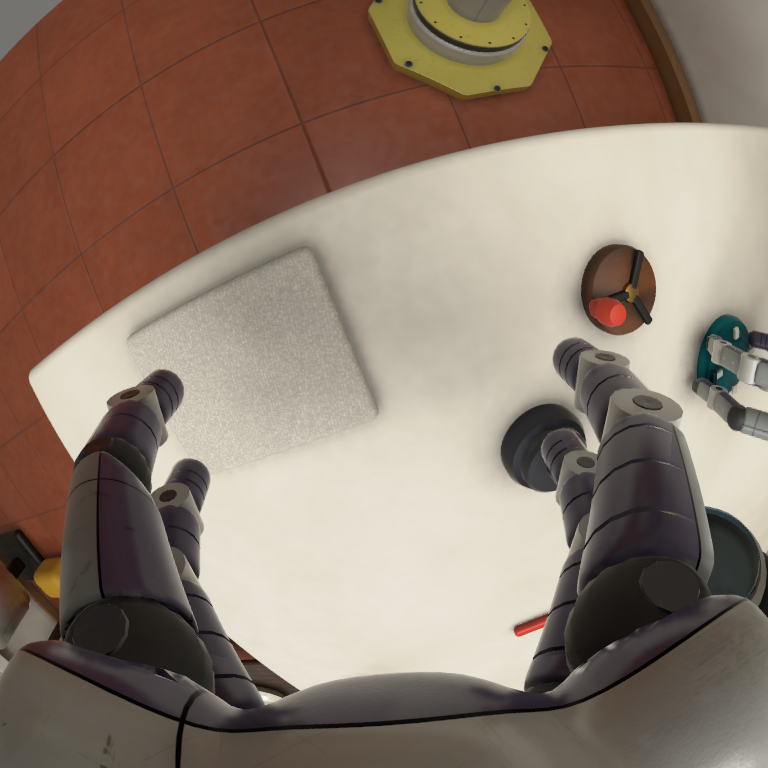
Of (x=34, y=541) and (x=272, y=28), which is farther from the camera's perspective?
(x=34, y=541)

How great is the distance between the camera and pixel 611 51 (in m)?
0.78

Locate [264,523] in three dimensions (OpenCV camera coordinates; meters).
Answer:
(-0.150, 0.175, 0.424)

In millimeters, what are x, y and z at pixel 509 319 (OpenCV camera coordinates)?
(125, -64, 348)

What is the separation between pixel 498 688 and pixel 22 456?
226.3cm

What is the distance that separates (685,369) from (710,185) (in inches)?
10.00

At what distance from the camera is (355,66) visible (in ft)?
2.70

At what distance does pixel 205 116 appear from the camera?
2.758 feet

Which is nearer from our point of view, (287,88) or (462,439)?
(462,439)

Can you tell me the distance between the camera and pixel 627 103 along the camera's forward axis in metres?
0.86

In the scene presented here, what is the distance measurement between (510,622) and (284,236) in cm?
70.2

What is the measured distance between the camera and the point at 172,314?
30.8 centimetres

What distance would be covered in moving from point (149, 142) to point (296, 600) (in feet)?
4.37

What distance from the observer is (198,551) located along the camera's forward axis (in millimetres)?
148

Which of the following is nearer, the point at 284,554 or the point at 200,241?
the point at 284,554

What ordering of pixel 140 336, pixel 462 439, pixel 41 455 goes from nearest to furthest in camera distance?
pixel 140 336 < pixel 462 439 < pixel 41 455

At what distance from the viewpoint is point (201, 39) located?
721mm

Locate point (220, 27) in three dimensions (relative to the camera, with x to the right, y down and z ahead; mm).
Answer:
(-534, -1164, 712)

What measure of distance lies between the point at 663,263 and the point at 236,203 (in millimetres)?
1077

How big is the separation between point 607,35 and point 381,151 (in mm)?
1066

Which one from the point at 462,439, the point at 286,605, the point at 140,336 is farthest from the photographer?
the point at 286,605

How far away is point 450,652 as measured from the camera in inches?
22.83

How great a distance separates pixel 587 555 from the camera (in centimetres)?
6.5
